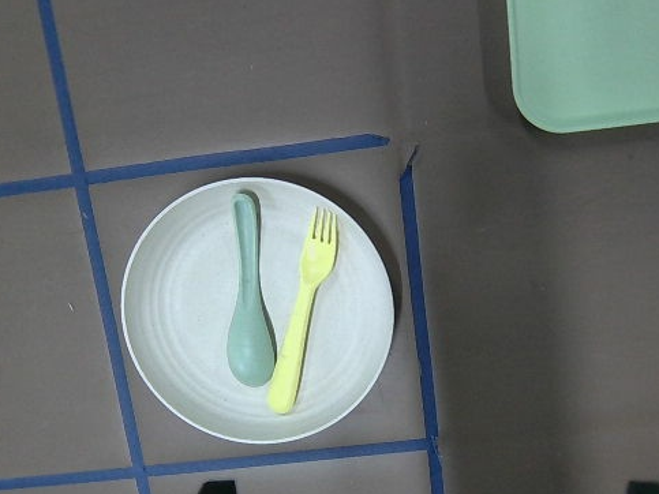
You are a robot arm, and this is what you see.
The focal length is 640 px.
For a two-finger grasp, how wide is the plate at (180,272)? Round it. About 20cm
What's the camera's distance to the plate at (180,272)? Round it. About 48cm
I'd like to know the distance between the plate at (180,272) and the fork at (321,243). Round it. About 11cm
